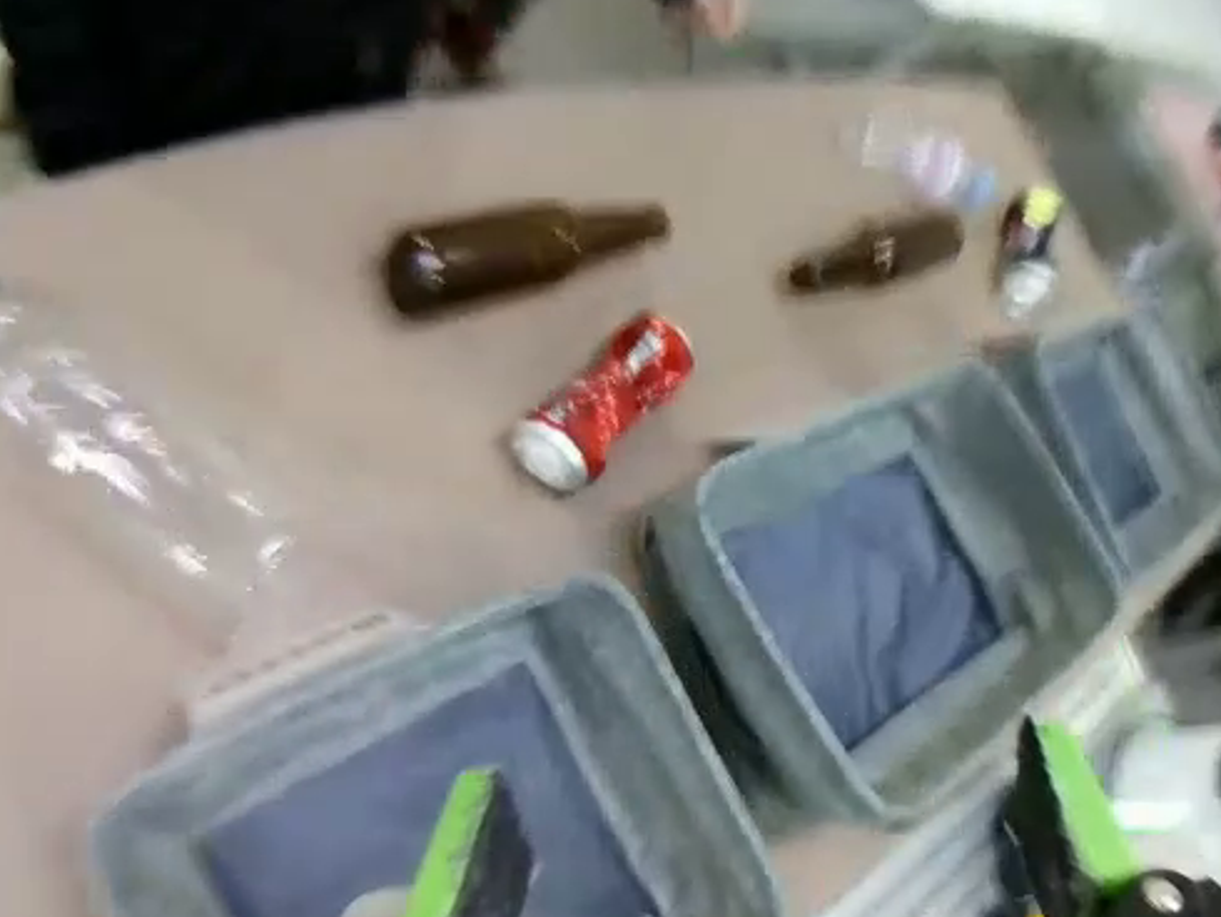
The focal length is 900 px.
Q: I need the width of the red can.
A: approximately 0.043 m
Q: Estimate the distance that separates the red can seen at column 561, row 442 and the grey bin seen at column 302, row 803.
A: approximately 0.234 m
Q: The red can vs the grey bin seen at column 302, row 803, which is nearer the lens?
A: the grey bin
